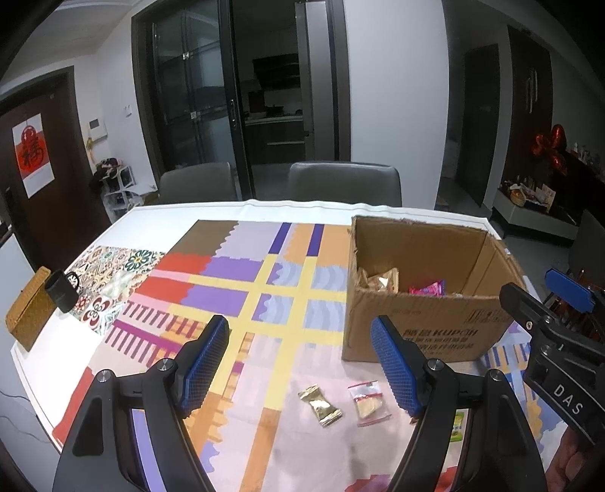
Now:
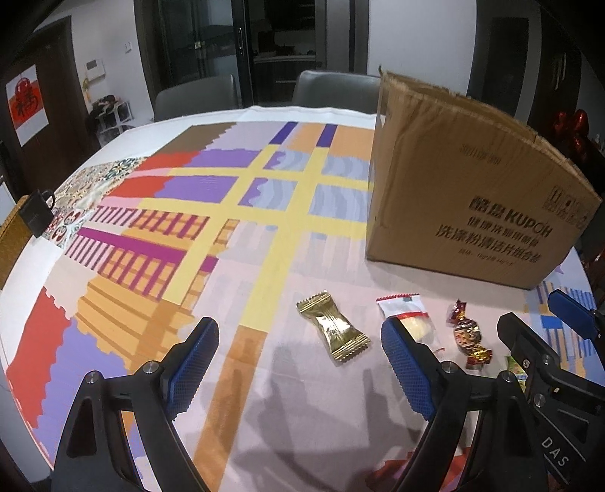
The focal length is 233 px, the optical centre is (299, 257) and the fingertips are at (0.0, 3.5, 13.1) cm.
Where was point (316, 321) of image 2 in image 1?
[310, 404]
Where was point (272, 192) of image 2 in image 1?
[275, 308]
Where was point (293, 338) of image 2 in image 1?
[296, 413]
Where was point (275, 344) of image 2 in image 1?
[286, 417]
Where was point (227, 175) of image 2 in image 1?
[239, 289]
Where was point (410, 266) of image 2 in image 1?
[372, 362]
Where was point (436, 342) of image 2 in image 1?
[386, 411]
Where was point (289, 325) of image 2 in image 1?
[294, 406]
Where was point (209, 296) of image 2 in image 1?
[241, 389]
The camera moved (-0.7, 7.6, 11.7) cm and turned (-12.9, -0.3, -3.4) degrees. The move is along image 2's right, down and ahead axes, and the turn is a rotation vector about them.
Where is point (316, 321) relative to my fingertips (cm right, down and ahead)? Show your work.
In image 1: (310, 404)
Lens distortion: too large to triangulate
Estimated depth ≈ 17.3 cm
Right of the camera ≈ 1.3 cm
Down from the camera ≈ 4.9 cm
Offset = (right, down, depth) - fingertips = (1.3, 4.9, 17.3) - (0.0, 3.5, 13.1) = (1.3, 1.4, 4.2) cm
Would the fingertips close on that exact spot? no
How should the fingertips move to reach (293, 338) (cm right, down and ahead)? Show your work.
In image 1: (296, 413)
Lens distortion: too large to triangulate
Estimated depth ≈ 17.0 cm
Right of the camera ≈ -0.5 cm
Down from the camera ≈ 6.1 cm
Offset = (right, down, depth) - fingertips = (-0.5, 6.1, 17.0) - (0.0, 3.5, 13.1) = (-0.5, 2.6, 3.9) cm
Would the fingertips close on that exact spot? no
